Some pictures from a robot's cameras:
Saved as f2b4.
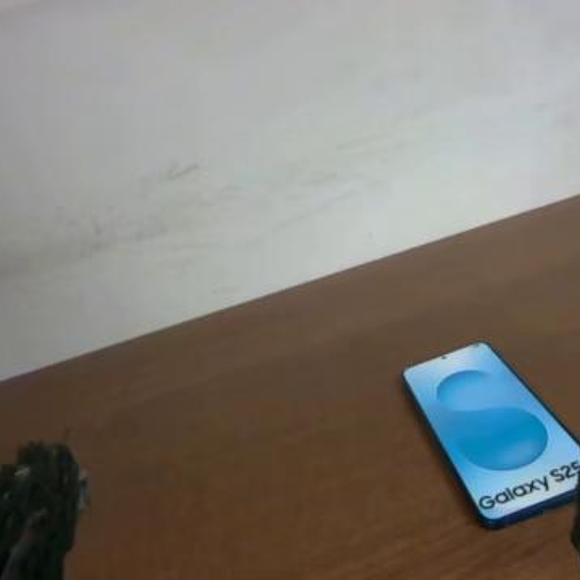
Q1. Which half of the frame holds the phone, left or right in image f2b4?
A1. right

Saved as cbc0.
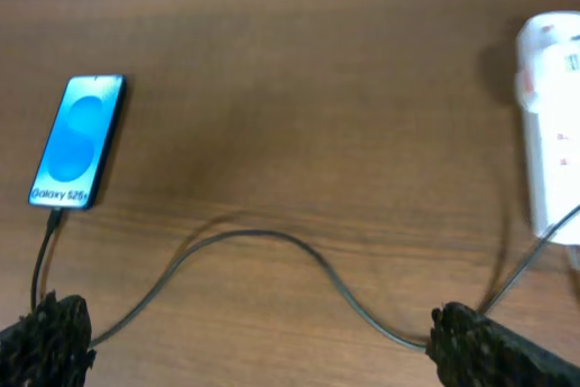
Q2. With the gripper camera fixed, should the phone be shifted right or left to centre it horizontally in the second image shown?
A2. right

